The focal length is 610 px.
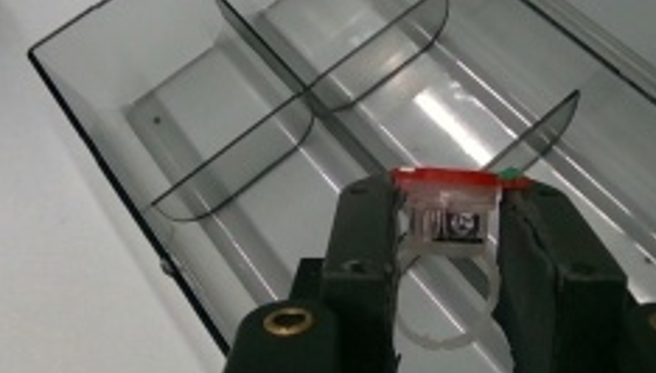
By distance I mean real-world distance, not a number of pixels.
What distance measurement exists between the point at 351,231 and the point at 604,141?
13.3cm

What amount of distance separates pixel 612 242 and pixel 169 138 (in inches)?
6.14

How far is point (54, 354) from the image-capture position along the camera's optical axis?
0.676ft

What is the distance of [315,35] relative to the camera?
0.763ft

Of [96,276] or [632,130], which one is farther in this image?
[96,276]

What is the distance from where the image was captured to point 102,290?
0.211 metres

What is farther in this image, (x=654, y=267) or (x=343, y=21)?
(x=343, y=21)

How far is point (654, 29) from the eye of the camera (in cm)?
20.3

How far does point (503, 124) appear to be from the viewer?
19.9cm

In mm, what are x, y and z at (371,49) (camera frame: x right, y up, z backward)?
(15, 45, -199)

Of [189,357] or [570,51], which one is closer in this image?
[570,51]

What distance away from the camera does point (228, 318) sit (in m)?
0.196

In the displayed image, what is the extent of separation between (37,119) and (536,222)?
223 mm

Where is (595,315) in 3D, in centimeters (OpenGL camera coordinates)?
(3.0, -1.5, -6.6)

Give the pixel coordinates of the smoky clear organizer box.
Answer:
(256,107)

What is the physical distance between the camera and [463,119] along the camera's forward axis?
0.203m

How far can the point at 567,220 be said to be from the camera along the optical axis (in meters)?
0.078

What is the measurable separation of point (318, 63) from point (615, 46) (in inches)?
4.18
